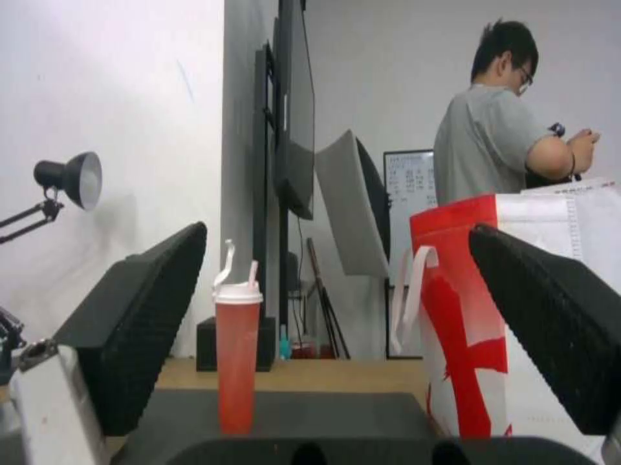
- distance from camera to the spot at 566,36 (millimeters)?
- The spot at 566,36 sits about 3004 mm away.
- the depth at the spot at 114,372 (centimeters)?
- Roughly 6.8 cm.
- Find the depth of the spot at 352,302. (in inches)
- Approximately 123.3 in.
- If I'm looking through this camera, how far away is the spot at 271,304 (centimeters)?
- I'd say 153.3 cm.
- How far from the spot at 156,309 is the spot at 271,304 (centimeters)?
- Approximately 147.9 cm.
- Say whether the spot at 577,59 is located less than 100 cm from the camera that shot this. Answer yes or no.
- No
